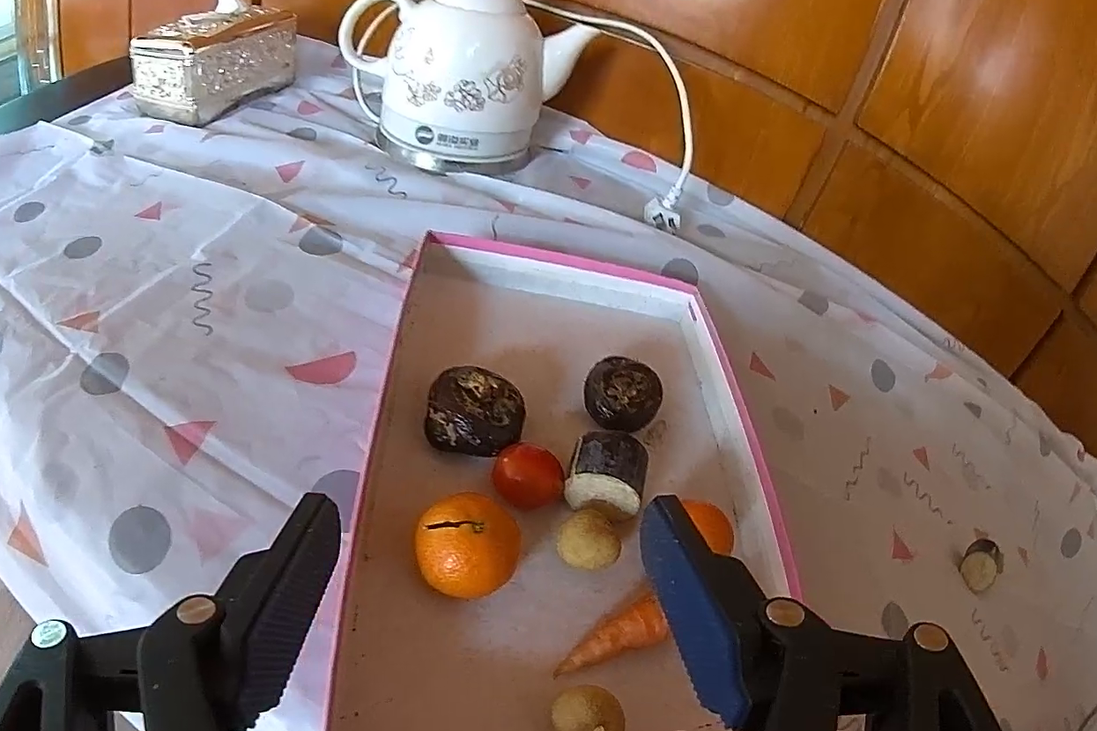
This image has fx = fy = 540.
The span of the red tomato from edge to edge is 3.0 centimeters.
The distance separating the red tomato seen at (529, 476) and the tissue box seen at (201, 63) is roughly 50.1 centimeters.
